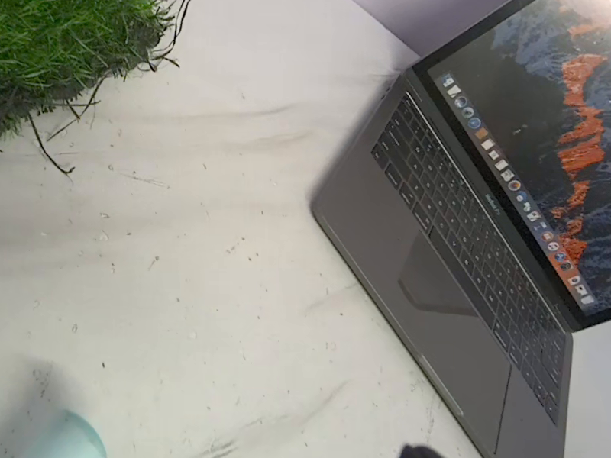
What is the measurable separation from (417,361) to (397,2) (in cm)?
33.2

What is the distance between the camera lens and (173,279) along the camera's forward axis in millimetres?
272

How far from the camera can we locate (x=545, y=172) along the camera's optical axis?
555mm

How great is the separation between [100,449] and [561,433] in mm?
456

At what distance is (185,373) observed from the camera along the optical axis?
0.866ft

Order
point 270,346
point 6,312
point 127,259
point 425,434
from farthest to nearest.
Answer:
point 425,434, point 270,346, point 127,259, point 6,312

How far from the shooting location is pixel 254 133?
0.353 meters

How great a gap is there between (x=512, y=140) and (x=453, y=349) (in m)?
0.204

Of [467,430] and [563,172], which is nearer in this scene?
[467,430]

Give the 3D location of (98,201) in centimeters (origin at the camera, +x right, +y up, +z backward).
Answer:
(-10.5, 1.2, -24.8)

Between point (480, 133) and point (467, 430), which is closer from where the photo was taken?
point (467, 430)

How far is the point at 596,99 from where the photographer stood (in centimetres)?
52.5

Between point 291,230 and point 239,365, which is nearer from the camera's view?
point 239,365

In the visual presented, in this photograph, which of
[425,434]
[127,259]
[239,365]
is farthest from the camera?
[425,434]

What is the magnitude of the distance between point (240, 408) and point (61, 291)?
0.116 metres

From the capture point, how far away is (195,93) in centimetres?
32.1

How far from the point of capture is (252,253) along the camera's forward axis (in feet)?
1.054

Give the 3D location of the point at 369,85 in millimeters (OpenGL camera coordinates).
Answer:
(51, 120, -488)

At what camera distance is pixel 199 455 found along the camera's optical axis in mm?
259

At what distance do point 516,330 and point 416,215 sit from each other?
146mm

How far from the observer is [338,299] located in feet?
1.220

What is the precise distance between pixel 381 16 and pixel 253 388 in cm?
41.1

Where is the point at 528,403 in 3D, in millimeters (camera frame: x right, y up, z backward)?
(170, -131, -510)
